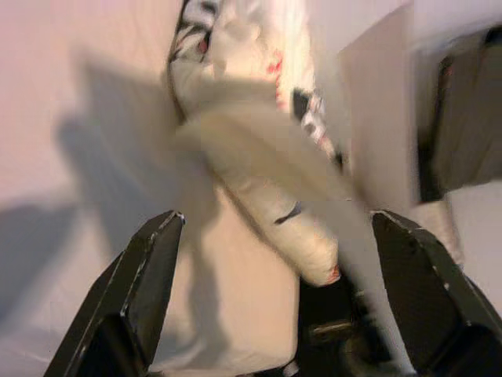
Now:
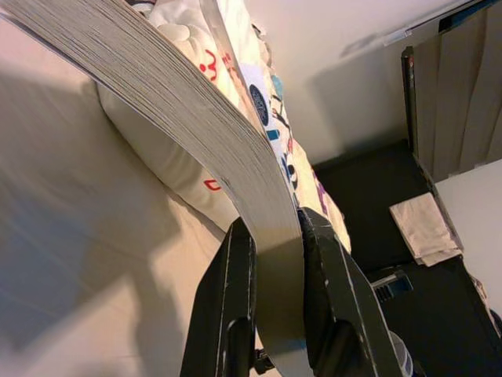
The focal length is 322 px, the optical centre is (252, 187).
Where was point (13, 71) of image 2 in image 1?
[120, 69]
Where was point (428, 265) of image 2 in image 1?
hidden
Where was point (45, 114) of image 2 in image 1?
[137, 108]
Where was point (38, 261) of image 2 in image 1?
hidden
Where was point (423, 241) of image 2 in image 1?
hidden
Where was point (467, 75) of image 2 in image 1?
out of view
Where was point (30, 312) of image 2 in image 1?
hidden
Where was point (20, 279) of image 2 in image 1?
hidden
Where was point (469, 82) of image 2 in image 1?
out of view
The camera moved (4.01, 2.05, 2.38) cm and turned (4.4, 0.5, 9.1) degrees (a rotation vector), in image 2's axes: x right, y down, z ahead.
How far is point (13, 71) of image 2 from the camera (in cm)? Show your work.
Match in image 1: (120, 69)
Lens distortion: small
Corrected for the turn = (120, 69) rotated by (-4.4, -0.5, -9.1) degrees = (105, 118)
Parallax in x = 105 - 13 = 92 px
Pixels from centre = 105 - 252 = -147 px
Depth = (focal length * move right - pixels from centre * move ahead) / parallax = (322 * 4.01 - (-147) * 2.38) / 92 = (1291.22 - (-349.86)) / 92 = 1641.08 / 92 = 17.8 cm
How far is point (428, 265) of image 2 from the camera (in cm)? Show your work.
Match in image 1: hidden, so can't triangulate
Depth ~ 110.2 cm
